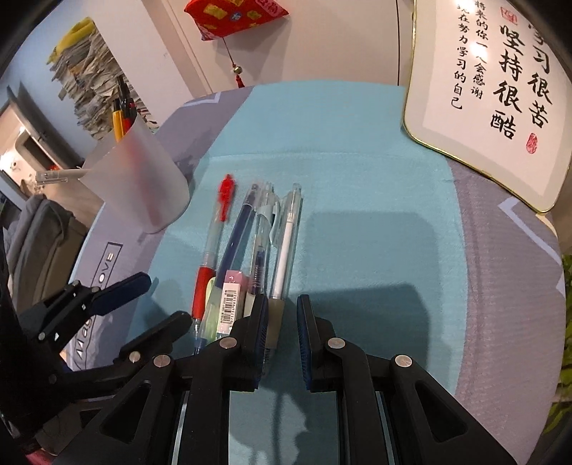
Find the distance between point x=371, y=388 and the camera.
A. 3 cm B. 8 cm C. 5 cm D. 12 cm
C
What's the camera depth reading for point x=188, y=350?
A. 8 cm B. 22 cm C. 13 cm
C
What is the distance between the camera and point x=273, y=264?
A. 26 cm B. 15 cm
B
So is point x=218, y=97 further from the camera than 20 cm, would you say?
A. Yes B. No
A
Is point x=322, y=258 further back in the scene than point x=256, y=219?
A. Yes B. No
B
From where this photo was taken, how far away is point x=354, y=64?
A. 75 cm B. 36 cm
B
